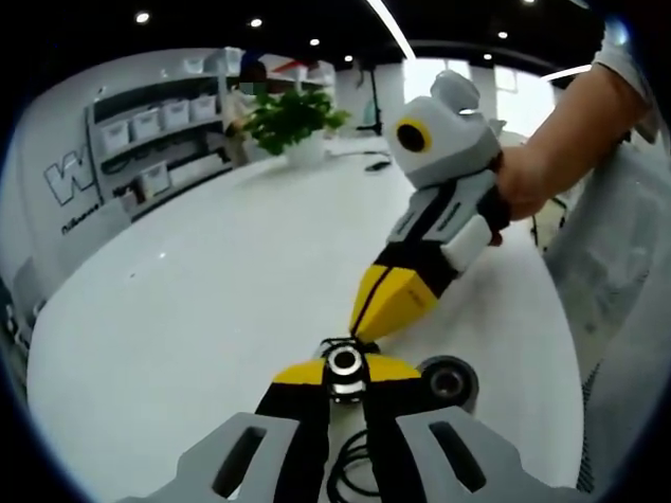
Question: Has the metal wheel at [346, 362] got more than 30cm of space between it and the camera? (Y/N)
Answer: N

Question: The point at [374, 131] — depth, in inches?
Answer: Roughly 76in

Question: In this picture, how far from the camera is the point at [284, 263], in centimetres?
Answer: Roughly 26cm

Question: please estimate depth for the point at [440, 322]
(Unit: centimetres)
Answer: Roughly 16cm

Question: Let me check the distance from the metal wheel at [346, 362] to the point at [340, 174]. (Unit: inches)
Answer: Roughly 21in

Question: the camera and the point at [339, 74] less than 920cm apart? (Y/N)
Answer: Y

